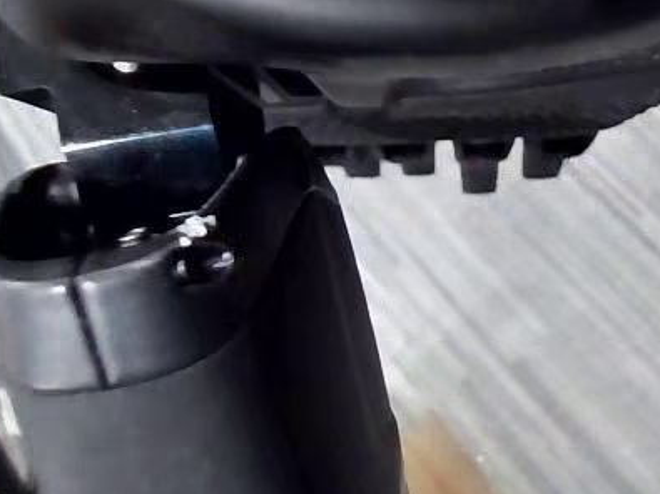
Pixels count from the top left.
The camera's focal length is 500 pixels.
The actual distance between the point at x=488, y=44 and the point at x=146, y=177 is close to 43mm.
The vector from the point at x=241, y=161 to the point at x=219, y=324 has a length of 21mm.
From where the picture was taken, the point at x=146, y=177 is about 64mm away.
